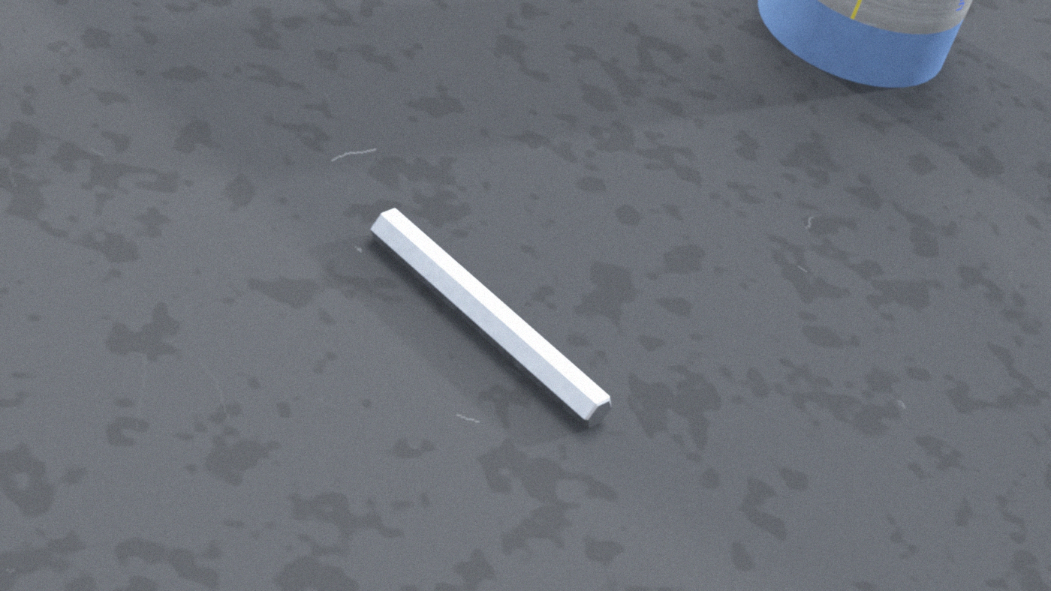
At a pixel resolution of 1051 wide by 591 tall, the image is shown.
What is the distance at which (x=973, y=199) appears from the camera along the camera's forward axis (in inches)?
21.10

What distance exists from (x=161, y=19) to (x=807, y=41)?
14.8cm

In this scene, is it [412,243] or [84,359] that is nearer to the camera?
[84,359]

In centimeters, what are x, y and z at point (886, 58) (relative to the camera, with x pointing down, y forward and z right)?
(-5.3, 55.6, 8.1)

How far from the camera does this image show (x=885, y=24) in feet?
1.806

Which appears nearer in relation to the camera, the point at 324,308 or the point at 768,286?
the point at 324,308

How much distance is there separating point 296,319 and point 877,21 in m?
0.172

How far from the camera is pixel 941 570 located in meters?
0.440

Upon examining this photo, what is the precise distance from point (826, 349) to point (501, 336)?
7.0cm

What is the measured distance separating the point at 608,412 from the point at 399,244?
52mm

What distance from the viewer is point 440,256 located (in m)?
0.460

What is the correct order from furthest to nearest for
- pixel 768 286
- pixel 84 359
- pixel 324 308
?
pixel 768 286 → pixel 324 308 → pixel 84 359

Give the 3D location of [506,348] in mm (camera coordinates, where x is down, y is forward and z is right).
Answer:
(10, 450, -3)

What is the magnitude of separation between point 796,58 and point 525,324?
0.139 metres

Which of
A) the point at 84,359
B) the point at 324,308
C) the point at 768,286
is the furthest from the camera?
the point at 768,286

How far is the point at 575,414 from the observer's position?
0.443 metres

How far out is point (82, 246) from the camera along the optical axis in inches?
17.52

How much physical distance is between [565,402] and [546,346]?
0.012 m

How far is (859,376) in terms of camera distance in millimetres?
477

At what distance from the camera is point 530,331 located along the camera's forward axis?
0.451m

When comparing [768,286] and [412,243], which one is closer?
[412,243]

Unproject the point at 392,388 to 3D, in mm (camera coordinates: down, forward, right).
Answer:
(17, 438, -23)

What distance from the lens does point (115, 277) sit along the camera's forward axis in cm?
44.1
